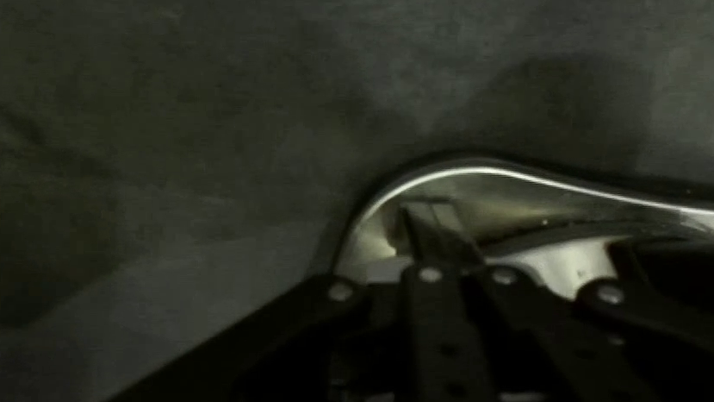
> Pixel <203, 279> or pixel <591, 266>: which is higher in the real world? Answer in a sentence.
Pixel <591, 266> is higher.
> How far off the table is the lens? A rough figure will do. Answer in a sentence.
The camera is at 5 in.
